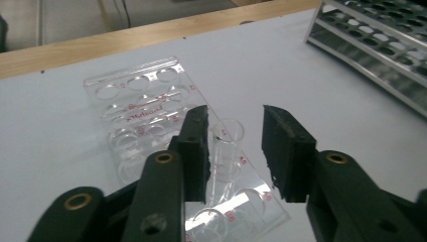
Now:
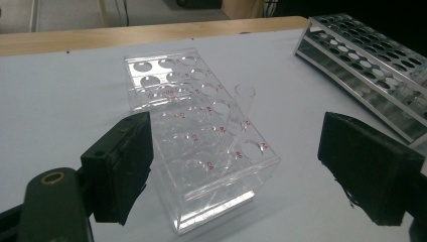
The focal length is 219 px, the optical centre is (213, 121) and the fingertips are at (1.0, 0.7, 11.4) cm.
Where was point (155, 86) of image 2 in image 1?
[125, 111]
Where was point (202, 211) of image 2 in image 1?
out of view
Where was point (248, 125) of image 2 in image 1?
[243, 163]
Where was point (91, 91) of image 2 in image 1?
[66, 116]
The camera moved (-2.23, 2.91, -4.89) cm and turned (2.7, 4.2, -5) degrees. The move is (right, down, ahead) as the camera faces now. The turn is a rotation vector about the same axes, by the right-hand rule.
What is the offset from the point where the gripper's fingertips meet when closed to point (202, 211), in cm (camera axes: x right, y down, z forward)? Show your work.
In image 1: out of view, so can't triangulate
Depth by eye: about 16.7 cm
Right of the camera = (x - centre x) * depth / focal length = (202 - 213) * 16.7 / 219 = -0.8 cm
Down from the camera = (y - centre y) * depth / focal length = (211 - 121) * 16.7 / 219 = 6.9 cm
Offset = (right, down, depth) - fingertips = (-0.8, 6.9, 16.7) - (1.0, 0.7, 11.4) = (-1.8, 6.2, 5.3) cm
Between the fingers? no
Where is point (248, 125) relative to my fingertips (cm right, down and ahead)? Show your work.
In image 1: (243, 163)
Lens distortion: small
With the camera's turn undone = (243, 163) rotated by (-2.7, -4.2, 5) degrees = (223, 175)
Shift in y = 175 - 125 = 50 px
Pixels from centre = 175 - 121 = 54 px
Depth = (focal length * move down - pixels from centre * move ahead) / shift = (219 * 2.91 - 54 * (-4.89)) / 50 = (637.29 - (-264.06)) / 50 = 901.35 / 50 = 18.0 cm
Right of the camera = (x - centre x) * depth / focal length = (248 - 213) * 18.0 / 219 = 2.9 cm
Down from the camera = (y - centre y) * depth / focal length = (125 - 121) * 18.0 / 219 = 0.3 cm
Offset = (right, down, depth) - fingertips = (2.9, 0.3, 18.0) - (1.0, 0.7, 11.4) = (1.9, -0.4, 6.6) cm
Between the fingers? no
